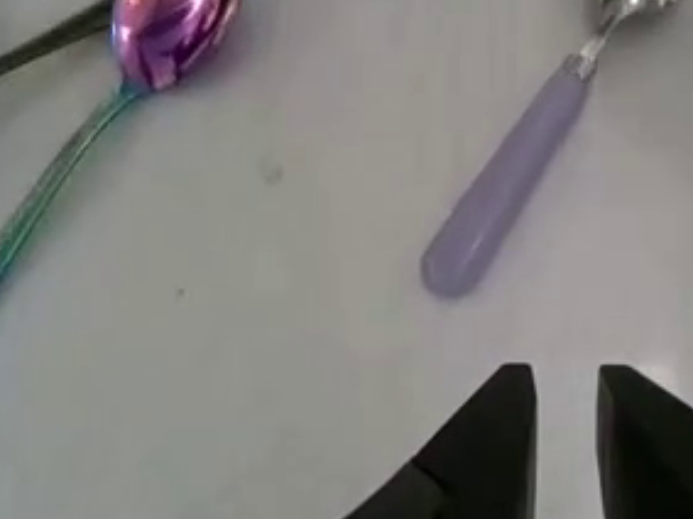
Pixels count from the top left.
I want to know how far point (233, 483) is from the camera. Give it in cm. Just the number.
23.4
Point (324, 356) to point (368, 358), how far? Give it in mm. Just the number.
13
